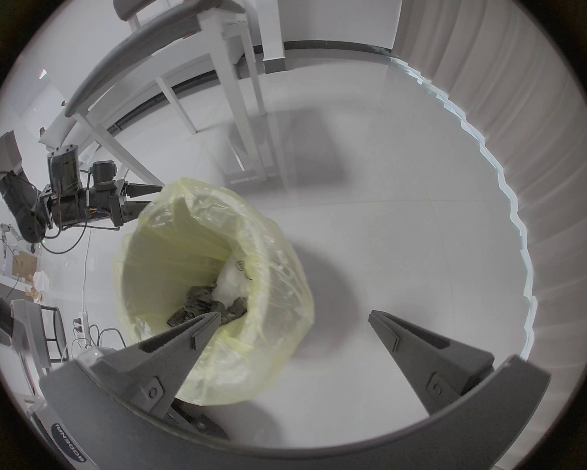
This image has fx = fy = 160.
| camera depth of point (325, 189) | 0.438 m |
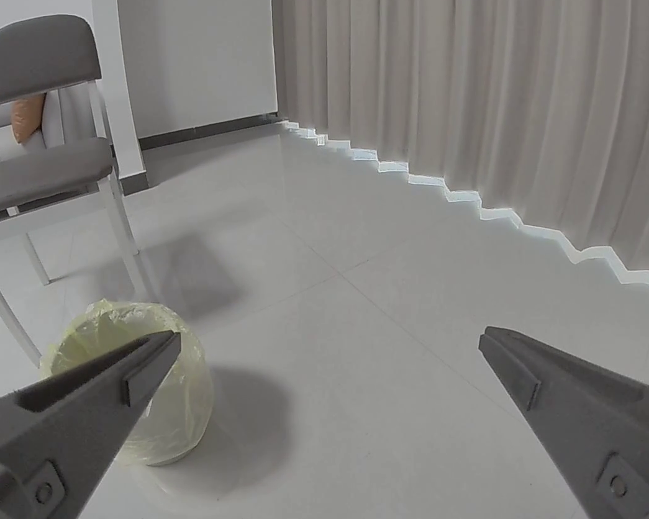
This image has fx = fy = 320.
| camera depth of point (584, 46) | 0.648 m |
